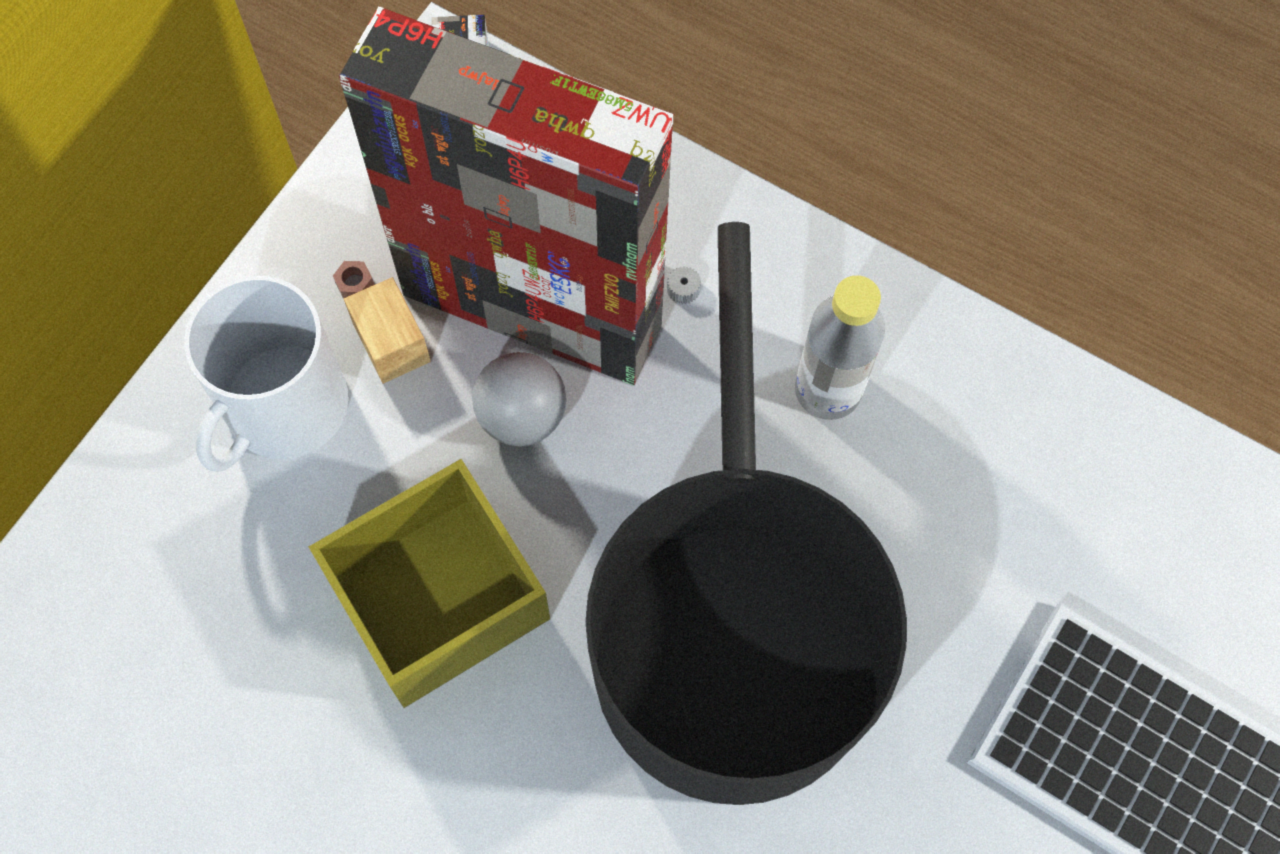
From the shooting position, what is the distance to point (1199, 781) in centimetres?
104.4

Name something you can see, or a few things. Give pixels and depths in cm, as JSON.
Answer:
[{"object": "box", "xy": [515, 192], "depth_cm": 95.7}, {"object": "bottle", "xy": [840, 349], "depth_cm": 104.7}]

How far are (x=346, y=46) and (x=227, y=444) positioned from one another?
4.025 ft

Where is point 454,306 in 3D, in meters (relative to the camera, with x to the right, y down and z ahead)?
(-0.137, -0.089, 1.163)

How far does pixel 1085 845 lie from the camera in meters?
1.045

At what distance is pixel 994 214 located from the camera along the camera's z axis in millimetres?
2144

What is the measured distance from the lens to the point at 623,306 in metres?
1.042

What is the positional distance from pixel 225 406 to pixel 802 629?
0.419 m

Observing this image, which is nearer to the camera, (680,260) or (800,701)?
(800,701)

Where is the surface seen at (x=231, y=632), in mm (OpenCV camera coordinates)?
(-282, 142, 1091)

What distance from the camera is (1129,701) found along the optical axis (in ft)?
3.487

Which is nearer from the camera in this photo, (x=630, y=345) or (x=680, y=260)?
(x=630, y=345)

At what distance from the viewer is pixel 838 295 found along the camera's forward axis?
1019 millimetres

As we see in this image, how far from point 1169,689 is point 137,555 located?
0.718 m

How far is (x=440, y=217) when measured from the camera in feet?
3.390

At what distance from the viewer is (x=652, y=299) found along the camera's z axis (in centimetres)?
109.0

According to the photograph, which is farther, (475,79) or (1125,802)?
(1125,802)

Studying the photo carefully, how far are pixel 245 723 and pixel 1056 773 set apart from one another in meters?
0.544
